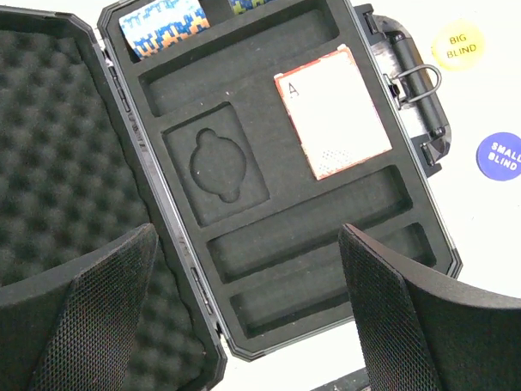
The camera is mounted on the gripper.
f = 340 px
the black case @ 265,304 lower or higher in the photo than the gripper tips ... lower
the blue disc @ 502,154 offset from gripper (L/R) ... right by 24 cm
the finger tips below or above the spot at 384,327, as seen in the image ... above
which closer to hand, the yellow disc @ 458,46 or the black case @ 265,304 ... the black case
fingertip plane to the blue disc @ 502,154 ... 15 cm
